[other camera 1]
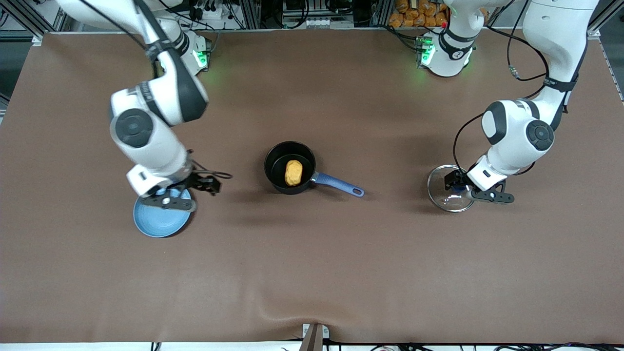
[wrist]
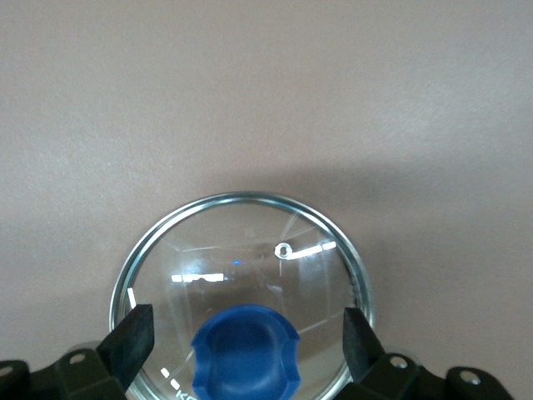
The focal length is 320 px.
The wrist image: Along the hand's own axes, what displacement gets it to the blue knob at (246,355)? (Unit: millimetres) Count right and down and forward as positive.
(-2, 19, 4)
